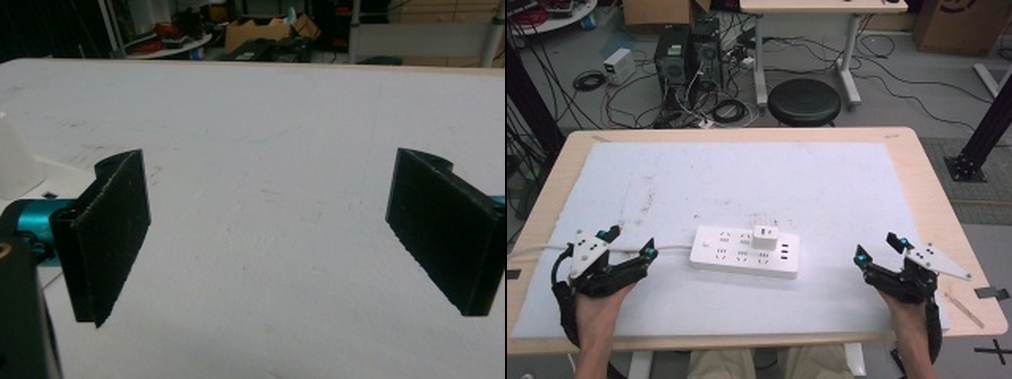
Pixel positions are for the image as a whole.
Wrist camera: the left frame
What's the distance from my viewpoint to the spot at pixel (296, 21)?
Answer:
~2500mm
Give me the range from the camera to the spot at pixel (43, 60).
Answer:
~610mm
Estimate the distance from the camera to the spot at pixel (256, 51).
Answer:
~1713mm
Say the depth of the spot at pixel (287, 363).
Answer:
~144mm
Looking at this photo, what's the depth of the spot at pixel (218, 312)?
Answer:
~166mm
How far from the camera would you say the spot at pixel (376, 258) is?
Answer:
~186mm
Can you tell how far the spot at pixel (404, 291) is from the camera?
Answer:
~169mm
